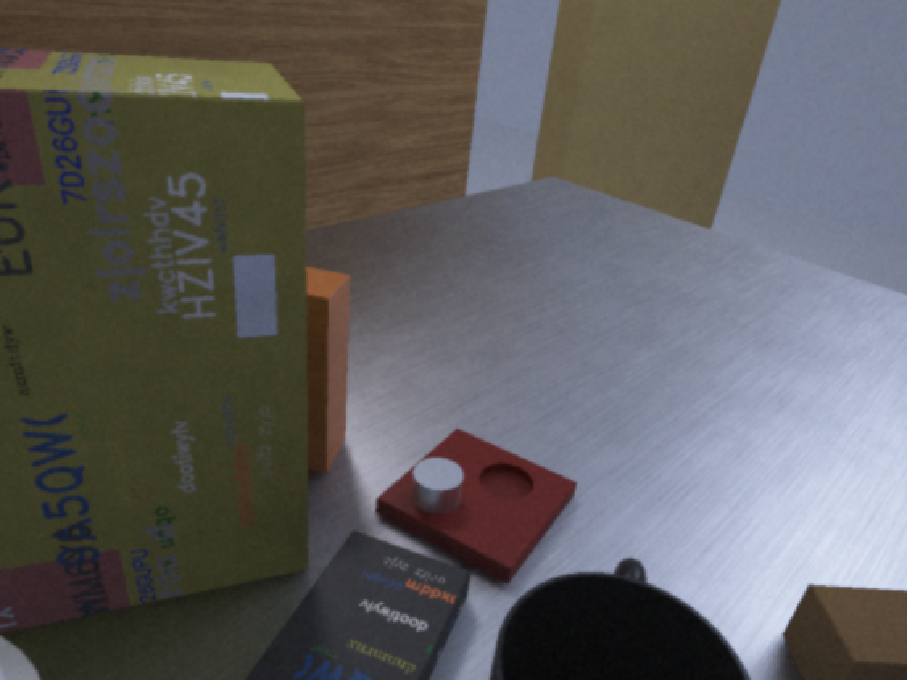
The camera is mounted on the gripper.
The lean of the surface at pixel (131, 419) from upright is 0 deg.
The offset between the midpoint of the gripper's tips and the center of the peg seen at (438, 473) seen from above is 158 mm.
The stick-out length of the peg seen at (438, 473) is 14 mm.
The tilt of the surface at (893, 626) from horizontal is 0 deg.
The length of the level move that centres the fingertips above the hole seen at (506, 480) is 176 mm.
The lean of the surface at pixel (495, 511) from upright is 90 deg.
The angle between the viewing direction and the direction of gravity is 61 deg.
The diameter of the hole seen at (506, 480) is 28 mm.
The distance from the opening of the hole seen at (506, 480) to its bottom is 5 mm.
